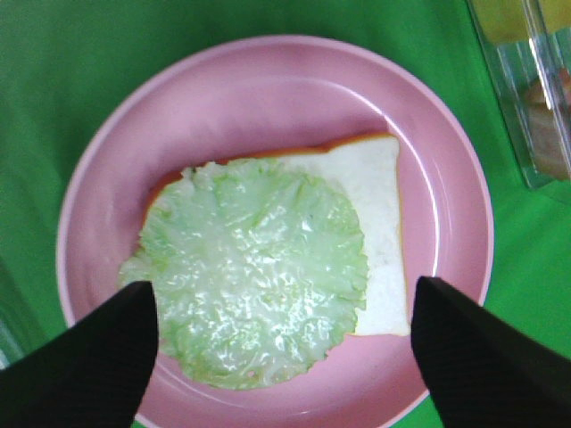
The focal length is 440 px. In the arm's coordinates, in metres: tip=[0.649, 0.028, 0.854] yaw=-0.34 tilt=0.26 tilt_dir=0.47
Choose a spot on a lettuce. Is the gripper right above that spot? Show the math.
Lettuce: pixel (255, 275)
Spot straight below the gripper: (247, 230)
Offset right in the picture ≈ 0.004 m
Offset up in the picture ≈ -0.024 m
Picture right, in the arm's axes = (cos(yaw), sin(yaw)) = (cos(-0.34), sin(-0.34)) = (0.943, -0.333)
Picture up, in the arm's axes = (-sin(yaw), cos(yaw)) = (0.333, 0.943)
Move = offset right × picture right + offset up × picture up = 0.004 × (0.943, -0.333) + (-0.024) × (0.333, 0.943) = (-0.004, -0.024) m
New position = tip + move = (0.649, 0.028) + (-0.004, -0.024) = (0.645, 0.004) m
Distance to move = √((-0.004)² + (-0.024)²) = 0.024 m
Lined up (within 0.02 m)? 0.024 ≥ 0.02, so no
